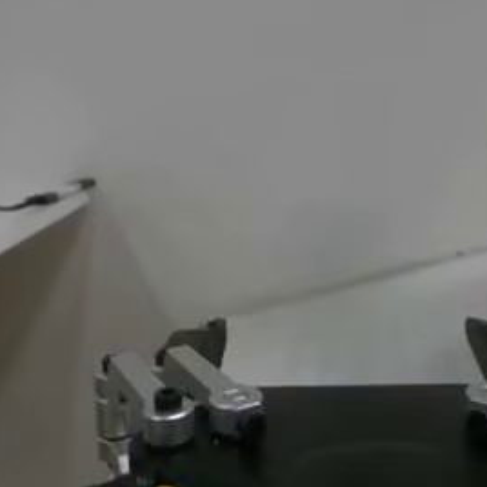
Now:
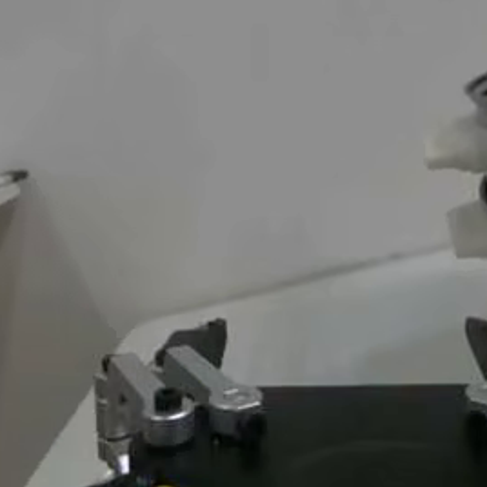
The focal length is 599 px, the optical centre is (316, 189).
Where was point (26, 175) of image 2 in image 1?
[94, 183]
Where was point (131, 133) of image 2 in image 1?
[193, 138]
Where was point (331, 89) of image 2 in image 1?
[389, 87]
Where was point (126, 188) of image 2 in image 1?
[189, 192]
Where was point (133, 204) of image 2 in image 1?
[197, 208]
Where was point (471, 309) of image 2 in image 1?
out of view
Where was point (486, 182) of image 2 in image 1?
out of view
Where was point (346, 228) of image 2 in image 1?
[407, 225]
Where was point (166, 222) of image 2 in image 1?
[229, 225]
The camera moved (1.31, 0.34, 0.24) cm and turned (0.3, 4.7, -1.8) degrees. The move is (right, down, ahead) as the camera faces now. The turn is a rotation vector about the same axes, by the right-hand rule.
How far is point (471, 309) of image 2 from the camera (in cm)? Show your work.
Match in image 1: out of view, so can't triangulate
Estimated depth: about 56.8 cm
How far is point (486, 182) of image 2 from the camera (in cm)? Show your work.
Match in image 1: out of view, so can't triangulate
Estimated depth: about 40.0 cm
